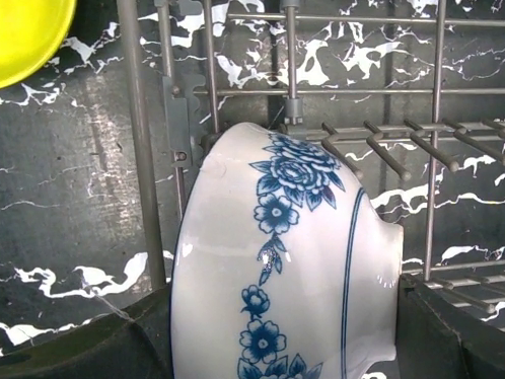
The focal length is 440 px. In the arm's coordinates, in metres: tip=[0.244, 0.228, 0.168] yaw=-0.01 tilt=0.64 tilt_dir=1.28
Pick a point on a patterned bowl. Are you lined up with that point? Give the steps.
Patterned bowl: pixel (289, 255)
Where the gripper would land if lowered straight down: (295, 281)
Error right in the picture: about -0.005 m
Error up in the picture: about 0.019 m
Picture right, in the arm's axes = (cos(yaw), sin(yaw)) = (cos(-0.01), sin(-0.01)) = (1.000, -0.010)
Picture up, in the arm's axes = (-sin(yaw), cos(yaw)) = (0.010, 1.000)
Move = error right * picture right + error up * picture up = -0.005 * (1.000, -0.010) + 0.019 * (0.010, 1.000) = (-0.005, 0.019) m
Target = tip + move = (0.244, 0.228) + (-0.005, 0.019) = (0.239, 0.247) m
Distance to move = sqrt((-0.005)^2 + 0.019^2) = 0.01965 m
Lined up (within 0.02 m)? 0.01965 < 0.02, so yes
